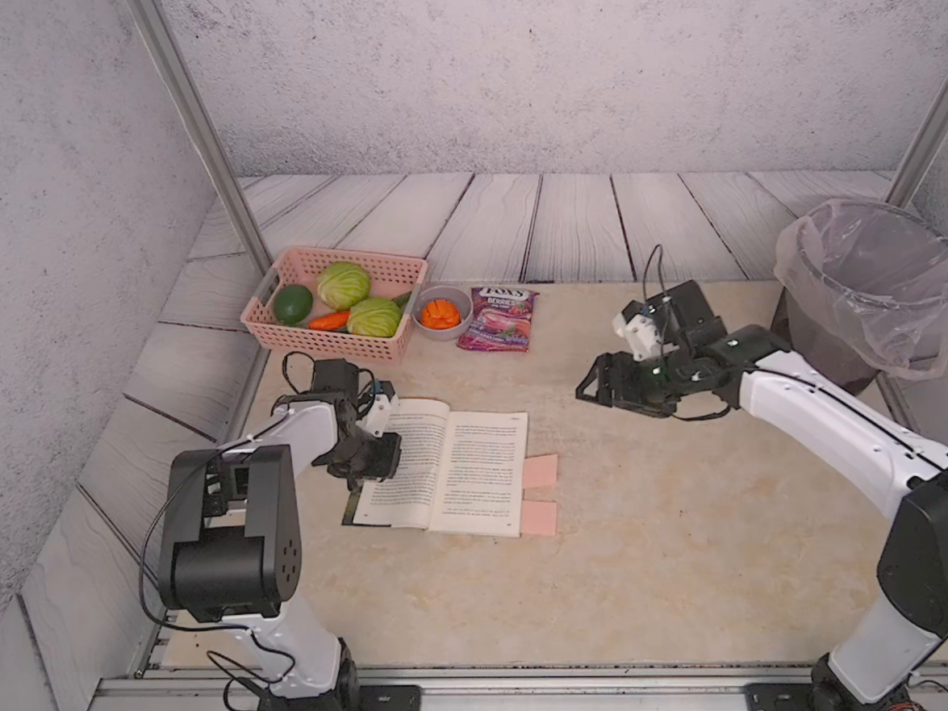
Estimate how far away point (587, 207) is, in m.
1.13
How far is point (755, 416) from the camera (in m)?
0.60
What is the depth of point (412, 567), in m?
0.87
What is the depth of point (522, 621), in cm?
82.4
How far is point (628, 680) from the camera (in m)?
0.78
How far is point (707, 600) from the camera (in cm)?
84.2
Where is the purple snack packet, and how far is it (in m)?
(498, 319), 1.148 m
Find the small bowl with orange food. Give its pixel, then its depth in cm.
(440, 311), 110.2 cm
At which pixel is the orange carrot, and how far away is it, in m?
(334, 320), 1.131 m
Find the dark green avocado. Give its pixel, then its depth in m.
(292, 302), 1.158 m
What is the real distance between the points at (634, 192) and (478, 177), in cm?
28.2
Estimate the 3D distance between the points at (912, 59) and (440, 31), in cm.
71.6
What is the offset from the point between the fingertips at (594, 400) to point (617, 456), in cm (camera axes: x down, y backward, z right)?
10.8, -14.6, 5.3
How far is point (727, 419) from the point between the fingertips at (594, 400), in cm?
20.1
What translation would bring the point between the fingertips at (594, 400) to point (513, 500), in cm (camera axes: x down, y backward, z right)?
16.1, -7.8, -11.4
